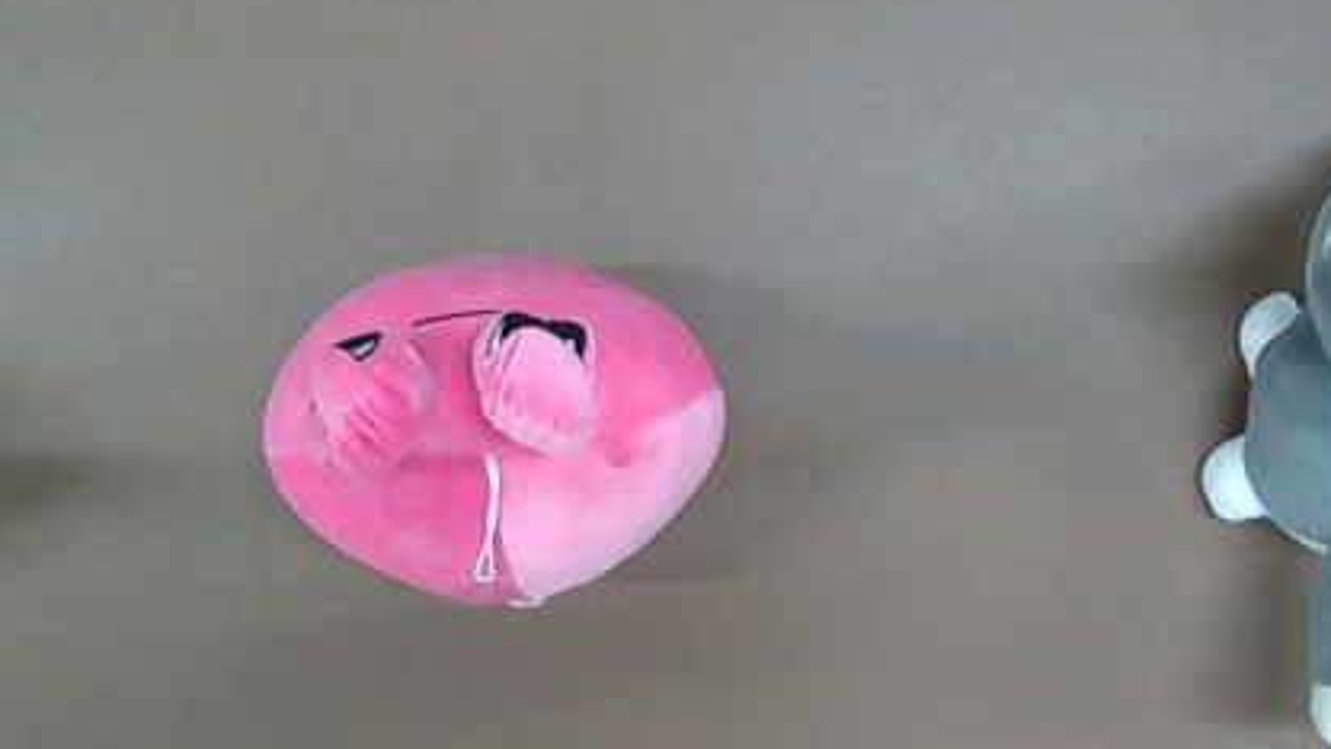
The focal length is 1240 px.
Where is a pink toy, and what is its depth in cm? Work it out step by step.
Pixel: (484, 427)
Edges: (310, 332), (674, 514)
Size in pixels = sqrt((674 - 310)^2 + (514 - 332)^2) = 407 px
Actual size ≈ 16.4 cm
Distance = focal length * actual size / size in pixels = 1240 * 16.4 / 407 = 50.0 cm
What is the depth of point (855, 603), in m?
0.616
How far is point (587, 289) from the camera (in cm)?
50.0
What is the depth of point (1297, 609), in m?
0.617
